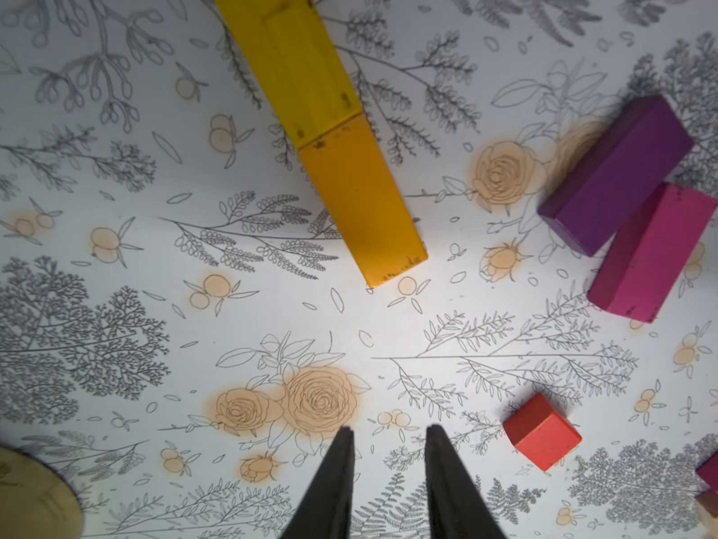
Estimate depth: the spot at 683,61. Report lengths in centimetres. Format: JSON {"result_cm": 11.7}
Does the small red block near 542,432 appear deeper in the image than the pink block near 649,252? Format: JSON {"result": true}
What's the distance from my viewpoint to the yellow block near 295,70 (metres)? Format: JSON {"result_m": 0.108}
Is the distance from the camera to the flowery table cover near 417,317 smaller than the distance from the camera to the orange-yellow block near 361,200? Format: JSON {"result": false}
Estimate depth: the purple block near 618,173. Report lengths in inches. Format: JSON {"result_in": 4.6}
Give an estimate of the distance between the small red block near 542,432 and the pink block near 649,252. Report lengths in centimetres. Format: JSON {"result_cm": 10.2}
